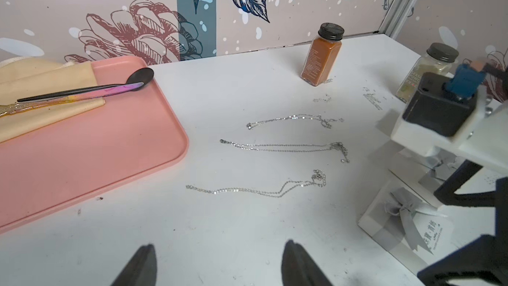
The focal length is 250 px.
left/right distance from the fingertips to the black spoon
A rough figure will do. Left 133 mm.
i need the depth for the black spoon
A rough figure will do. 440 mm.
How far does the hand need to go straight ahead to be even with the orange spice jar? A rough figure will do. 391 mm.
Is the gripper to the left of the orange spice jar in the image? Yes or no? Yes.
